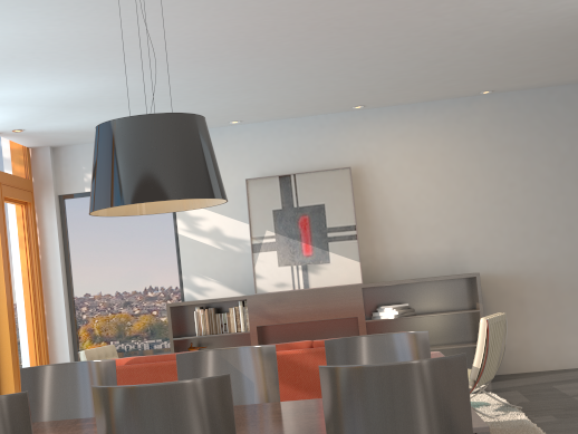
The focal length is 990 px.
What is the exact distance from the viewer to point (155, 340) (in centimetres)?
1157

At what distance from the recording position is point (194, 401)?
3155 mm

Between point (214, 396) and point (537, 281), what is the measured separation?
860cm

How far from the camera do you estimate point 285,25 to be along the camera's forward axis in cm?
739

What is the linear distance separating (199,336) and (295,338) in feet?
3.45

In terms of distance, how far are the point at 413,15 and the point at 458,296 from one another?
4428 millimetres

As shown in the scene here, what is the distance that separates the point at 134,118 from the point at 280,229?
7460 mm

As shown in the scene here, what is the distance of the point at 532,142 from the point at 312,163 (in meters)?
2.46

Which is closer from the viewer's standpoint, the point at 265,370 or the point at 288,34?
the point at 265,370

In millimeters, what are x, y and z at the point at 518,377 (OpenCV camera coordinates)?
(2454, 1731, 10777)

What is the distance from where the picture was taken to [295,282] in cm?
1107

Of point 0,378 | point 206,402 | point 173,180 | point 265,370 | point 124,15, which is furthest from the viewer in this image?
point 0,378

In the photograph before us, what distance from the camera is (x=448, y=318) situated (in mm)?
11141

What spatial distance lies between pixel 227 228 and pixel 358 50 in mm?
3627

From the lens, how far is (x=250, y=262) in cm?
1147

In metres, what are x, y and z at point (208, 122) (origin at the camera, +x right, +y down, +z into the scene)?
(-0.91, -1.06, 11.15)

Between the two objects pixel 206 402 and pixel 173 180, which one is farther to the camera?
pixel 173 180

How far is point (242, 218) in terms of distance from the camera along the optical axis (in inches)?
453

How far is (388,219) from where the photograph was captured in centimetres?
1140

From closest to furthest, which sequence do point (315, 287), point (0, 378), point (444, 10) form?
point (444, 10) → point (0, 378) → point (315, 287)

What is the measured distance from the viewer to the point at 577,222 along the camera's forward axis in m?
11.3

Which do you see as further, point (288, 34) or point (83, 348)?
point (83, 348)

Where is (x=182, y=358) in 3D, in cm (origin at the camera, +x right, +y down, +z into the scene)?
(-50, 67, 462)
